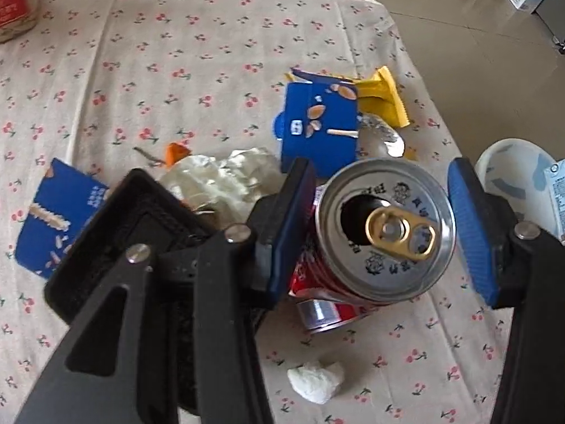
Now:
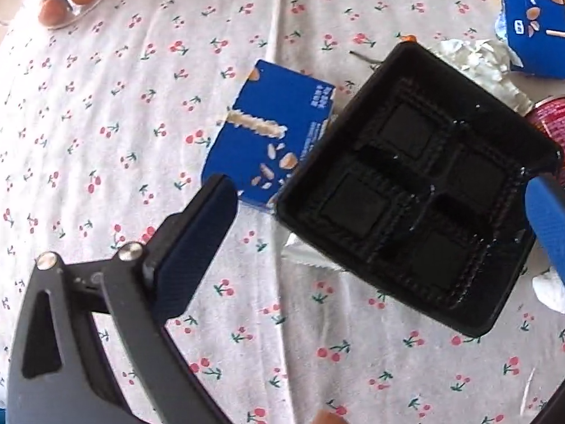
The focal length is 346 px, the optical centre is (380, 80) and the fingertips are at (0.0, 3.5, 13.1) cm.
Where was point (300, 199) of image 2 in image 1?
[68, 289]
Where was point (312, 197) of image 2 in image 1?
[78, 286]
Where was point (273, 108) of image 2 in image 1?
[61, 204]
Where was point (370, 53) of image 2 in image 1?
[151, 150]
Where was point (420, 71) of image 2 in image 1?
[153, 193]
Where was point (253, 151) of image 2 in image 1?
[46, 240]
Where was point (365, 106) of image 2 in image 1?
[103, 223]
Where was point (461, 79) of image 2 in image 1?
[179, 207]
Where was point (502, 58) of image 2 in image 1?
[253, 172]
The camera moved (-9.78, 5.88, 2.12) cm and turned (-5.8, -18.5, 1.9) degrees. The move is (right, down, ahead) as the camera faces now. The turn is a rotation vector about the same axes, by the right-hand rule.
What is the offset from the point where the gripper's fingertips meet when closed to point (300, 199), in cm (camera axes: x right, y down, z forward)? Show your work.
Match in image 1: (68, 289)
Lens distortion: too large to triangulate
Estimated depth ≈ 15.1 cm
Right of the camera ≈ -3.7 cm
Down from the camera ≈ 5.6 cm
From the fingertips = (right, down, depth) − fingertips = (-3.7, 5.6, 15.1) − (0.0, 3.5, 13.1) = (-3.7, 2.1, 2.0) cm
Between the fingers? no
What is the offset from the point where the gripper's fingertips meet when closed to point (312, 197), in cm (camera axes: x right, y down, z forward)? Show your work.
Match in image 1: (78, 286)
Lens distortion: too large to triangulate
Estimated depth ≈ 16.1 cm
Right of the camera ≈ -3.3 cm
Down from the camera ≈ 5.7 cm
From the fingertips = (right, down, depth) − fingertips = (-3.3, 5.7, 16.1) − (0.0, 3.5, 13.1) = (-3.3, 2.2, 3.0) cm
Between the fingers? no
